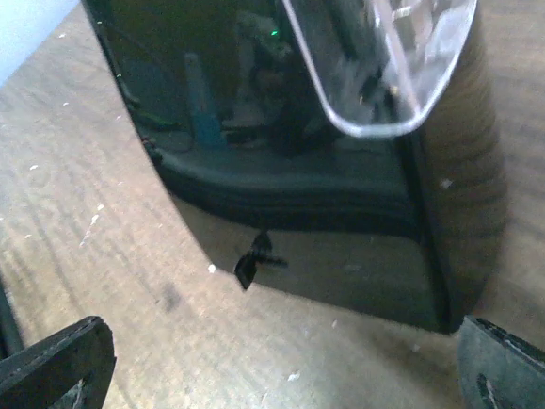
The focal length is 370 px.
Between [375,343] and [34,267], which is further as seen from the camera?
[34,267]

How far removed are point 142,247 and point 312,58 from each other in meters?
0.177

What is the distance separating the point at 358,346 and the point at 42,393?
10.3 cm

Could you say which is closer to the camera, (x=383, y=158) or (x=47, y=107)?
(x=383, y=158)

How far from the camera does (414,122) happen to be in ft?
0.247

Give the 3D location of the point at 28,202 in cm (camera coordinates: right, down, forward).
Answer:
(-21.2, -0.2, 32.0)

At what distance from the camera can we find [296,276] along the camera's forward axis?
0.417ft

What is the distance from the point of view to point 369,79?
0.076 metres

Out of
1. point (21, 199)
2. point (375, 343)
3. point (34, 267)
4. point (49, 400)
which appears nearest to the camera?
point (49, 400)

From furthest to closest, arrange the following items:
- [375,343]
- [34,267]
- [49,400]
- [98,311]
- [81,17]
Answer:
[81,17] > [34,267] > [98,311] > [375,343] > [49,400]

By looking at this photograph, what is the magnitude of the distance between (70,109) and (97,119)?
0.210 ft

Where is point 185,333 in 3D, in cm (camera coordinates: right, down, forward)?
(-4.2, 6.2, 17.7)

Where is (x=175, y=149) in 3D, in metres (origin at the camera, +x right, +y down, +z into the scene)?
(-0.030, -0.017, 0.114)

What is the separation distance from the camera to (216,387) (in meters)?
0.156

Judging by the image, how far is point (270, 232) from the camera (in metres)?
0.116

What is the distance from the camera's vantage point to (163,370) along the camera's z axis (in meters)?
0.172

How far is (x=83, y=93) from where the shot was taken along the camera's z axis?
1.236ft

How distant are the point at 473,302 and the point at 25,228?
1.061ft

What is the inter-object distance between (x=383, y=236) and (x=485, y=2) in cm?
16.6

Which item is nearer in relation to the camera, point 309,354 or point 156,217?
point 309,354

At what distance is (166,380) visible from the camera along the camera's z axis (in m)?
0.169

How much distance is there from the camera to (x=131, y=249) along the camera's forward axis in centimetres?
22.5

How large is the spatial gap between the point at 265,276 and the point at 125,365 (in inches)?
4.08
